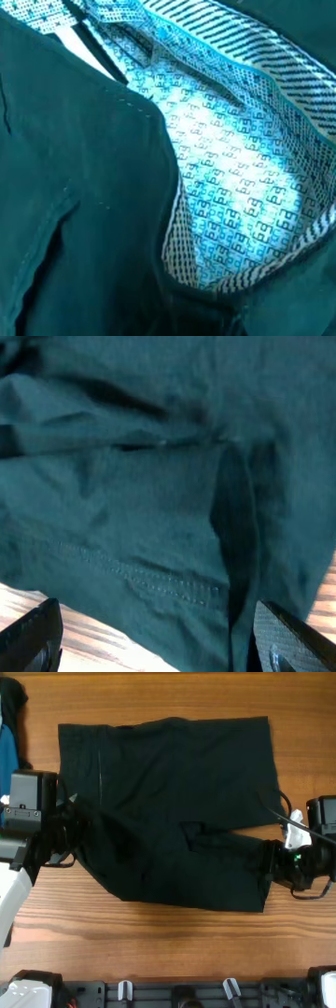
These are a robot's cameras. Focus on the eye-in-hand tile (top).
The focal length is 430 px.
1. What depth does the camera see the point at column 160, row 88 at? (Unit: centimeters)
21.6 centimeters.
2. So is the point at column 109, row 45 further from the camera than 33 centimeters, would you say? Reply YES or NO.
NO.
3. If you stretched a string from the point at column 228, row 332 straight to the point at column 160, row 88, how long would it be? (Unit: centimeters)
15.9 centimeters.
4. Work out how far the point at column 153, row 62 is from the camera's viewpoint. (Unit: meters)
0.216 meters.
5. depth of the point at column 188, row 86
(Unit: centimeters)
21.5 centimeters.
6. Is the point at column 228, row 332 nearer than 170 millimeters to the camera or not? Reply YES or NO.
YES.
